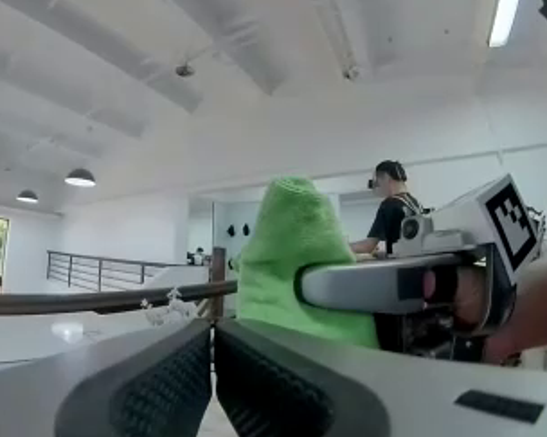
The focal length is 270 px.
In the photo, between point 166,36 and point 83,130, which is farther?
point 83,130

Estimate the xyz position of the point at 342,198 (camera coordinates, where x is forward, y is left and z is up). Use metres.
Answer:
(5.163, -1.299, 0.357)

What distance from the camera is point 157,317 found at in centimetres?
61.2

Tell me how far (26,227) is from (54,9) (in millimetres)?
4849

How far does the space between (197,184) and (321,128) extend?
202.1 cm

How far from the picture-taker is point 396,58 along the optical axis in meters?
3.07

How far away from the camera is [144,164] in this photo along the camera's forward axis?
14.752 feet

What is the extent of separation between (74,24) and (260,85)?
2474 millimetres

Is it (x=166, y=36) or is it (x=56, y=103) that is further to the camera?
(x=56, y=103)

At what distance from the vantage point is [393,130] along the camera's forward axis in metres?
3.15

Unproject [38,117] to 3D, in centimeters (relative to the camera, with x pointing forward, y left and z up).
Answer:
(331.2, 389.7, 167.1)

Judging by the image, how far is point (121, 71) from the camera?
301.2 cm

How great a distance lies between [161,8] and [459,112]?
3540 millimetres

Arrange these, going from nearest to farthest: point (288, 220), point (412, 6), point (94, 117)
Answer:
point (288, 220) → point (412, 6) → point (94, 117)

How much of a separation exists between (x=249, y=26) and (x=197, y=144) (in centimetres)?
209.6

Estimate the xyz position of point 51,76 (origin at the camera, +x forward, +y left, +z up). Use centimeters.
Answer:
(268.4, 303.9, 198.8)

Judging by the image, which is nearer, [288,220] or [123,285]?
[288,220]

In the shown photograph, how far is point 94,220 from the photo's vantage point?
4.99 meters

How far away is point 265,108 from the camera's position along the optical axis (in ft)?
12.41

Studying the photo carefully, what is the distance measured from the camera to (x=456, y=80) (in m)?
2.90

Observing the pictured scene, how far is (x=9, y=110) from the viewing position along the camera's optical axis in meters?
2.94

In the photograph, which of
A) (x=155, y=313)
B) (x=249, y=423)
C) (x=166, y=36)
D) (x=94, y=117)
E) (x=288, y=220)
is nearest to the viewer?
(x=249, y=423)

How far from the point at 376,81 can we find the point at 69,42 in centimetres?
391.8
